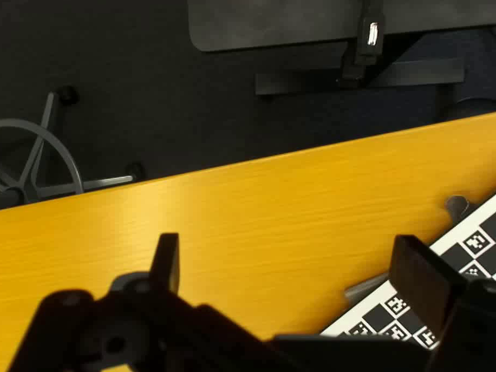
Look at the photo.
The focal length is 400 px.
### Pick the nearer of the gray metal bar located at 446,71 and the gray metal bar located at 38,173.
the gray metal bar located at 446,71

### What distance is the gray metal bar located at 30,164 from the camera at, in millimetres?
1355 mm

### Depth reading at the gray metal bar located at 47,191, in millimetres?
1380 mm

